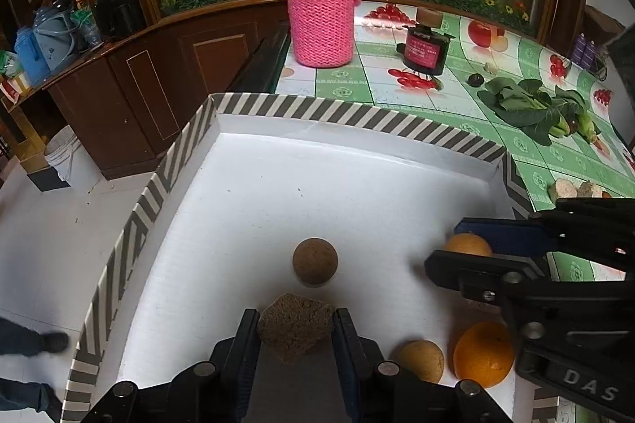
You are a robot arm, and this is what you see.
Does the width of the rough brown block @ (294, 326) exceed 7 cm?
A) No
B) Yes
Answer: A
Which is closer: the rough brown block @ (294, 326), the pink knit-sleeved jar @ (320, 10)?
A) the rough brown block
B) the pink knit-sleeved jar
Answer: A
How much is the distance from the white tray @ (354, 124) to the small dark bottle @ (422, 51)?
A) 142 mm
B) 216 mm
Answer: B
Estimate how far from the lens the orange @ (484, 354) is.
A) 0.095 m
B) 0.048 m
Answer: A
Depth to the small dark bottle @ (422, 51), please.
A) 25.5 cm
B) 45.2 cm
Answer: A
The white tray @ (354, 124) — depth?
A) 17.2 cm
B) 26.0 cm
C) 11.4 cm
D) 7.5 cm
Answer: A
